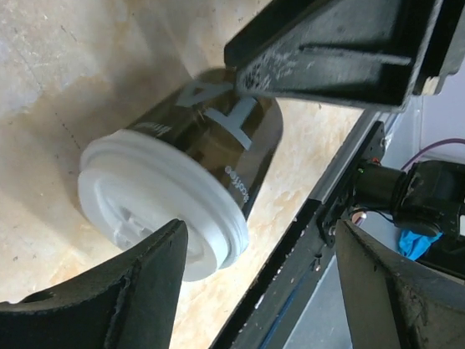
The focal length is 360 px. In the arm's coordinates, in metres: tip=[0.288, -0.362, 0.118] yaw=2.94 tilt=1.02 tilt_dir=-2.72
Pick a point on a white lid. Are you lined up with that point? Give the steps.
White lid: pixel (146, 187)
Going straight down, the gripper lands at: (240, 223)
Offset right in the picture: about -0.026 m
Offset up in the picture: about 0.018 m
Picture right, in the arm's axes = (cos(yaw), sin(yaw)) = (cos(2.94), sin(2.94)) = (-0.980, 0.200)
Picture up, in the arm's axes = (-sin(yaw), cos(yaw)) = (-0.200, -0.980)
Move = offset right * picture right + offset up * picture up = -0.026 * (-0.980, 0.200) + 0.018 * (-0.200, -0.980) = (0.022, -0.023) m
New position = tip + move = (0.288, -0.362) + (0.022, -0.023) = (0.310, -0.385) m
Length of the move = sqrt(0.022^2 + (-0.023)^2) = 0.032 m
Lined up (within 0.02 m)? 0.032 >= 0.02, so no
